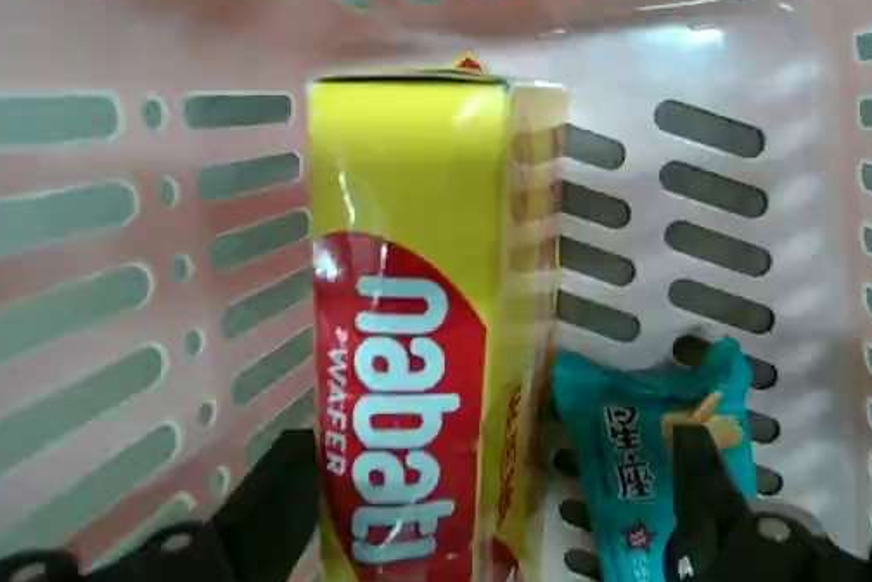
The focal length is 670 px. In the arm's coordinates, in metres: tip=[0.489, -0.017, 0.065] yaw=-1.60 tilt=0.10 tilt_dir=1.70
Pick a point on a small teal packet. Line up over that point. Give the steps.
Small teal packet: at (630, 458)
Spot straight below the gripper: (500, 437)
Offset right in the picture ≈ 0.030 m
Offset up in the picture ≈ -0.016 m
Picture right, in the arm's axes = (cos(yaw), sin(yaw)) = (cos(-1.60), sin(-1.60)) = (-0.029, -1.000)
Picture up, in the arm's axes = (-sin(yaw), cos(yaw)) = (1.000, -0.029)
Move = offset right × picture right + offset up × picture up = 0.030 × (-0.029, -1.000) + (-0.016) × (1.000, -0.029) = (-0.017, -0.030) m
Target = tip + move = (0.489, -0.017) + (-0.017, -0.030) = (0.472, -0.047) m
Distance to move = √((-0.017)² + (-0.030)²) = 0.034 m
Lined up before moving (within 0.02 m)? 0.034 ≥ 0.02, so no
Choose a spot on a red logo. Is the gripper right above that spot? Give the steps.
Red logo: at (424, 303)
Spot straight below the gripper: (500, 437)
Offset right in the picture ≈ -0.007 m
Offset up in the picture ≈ 0.042 m
Picture right, in the arm's axes = (cos(yaw), sin(yaw)) = (cos(-1.60), sin(-1.60)) = (-0.029, -1.000)
Picture up, in the arm's axes = (-sin(yaw), cos(yaw)) = (1.000, -0.029)
Move = offset right × picture right + offset up × picture up = -0.007 × (-0.029, -1.000) + 0.042 × (1.000, -0.029) = (0.042, 0.006) m
Target = tip + move = (0.489, -0.017) + (0.042, 0.006) = (0.531, -0.011) m
Distance to move = √(0.042² + 0.006²) = 0.042 m
Lined up (within 0.02 m)? 0.042 ≥ 0.02, so no
